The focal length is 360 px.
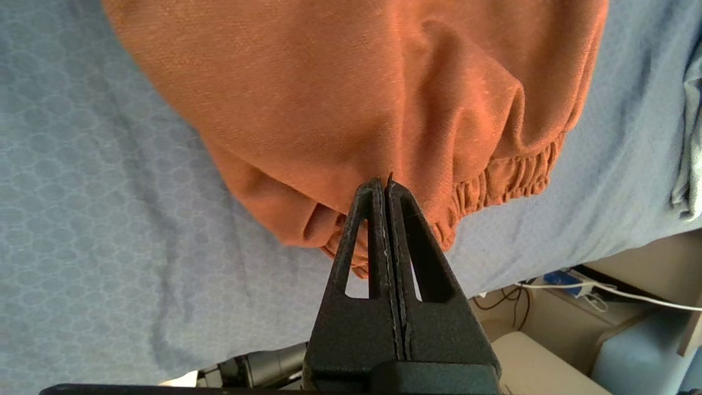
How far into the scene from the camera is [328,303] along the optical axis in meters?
0.081

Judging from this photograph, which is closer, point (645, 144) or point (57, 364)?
point (57, 364)

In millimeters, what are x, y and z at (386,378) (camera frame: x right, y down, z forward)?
(7, 32, 64)

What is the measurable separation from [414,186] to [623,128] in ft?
0.973

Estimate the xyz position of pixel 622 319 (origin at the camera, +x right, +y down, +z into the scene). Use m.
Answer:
(0.923, 0.399, 1.203)

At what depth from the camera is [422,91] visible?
0.140 m

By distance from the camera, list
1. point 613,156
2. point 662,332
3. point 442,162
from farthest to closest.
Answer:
point 662,332, point 613,156, point 442,162

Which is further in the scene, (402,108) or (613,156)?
(613,156)

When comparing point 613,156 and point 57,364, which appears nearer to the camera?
point 57,364

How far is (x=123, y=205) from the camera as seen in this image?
0.145 m

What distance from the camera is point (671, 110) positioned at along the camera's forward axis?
364 millimetres

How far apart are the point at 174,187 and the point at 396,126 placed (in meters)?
0.098

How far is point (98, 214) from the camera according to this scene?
0.465 ft

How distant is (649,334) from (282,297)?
4.659 feet

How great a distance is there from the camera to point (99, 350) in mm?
165

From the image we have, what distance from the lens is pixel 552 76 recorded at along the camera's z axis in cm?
15.3

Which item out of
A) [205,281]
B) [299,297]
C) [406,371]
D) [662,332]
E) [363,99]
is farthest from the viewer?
[662,332]

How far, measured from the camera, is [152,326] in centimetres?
17.5

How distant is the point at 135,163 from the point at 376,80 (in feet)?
0.333

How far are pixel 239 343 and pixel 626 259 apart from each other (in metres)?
1.376

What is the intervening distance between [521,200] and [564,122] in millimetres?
139

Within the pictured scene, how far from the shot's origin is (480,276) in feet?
1.039

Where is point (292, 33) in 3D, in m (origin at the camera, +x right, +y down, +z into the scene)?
(-0.017, -0.050, 0.106)
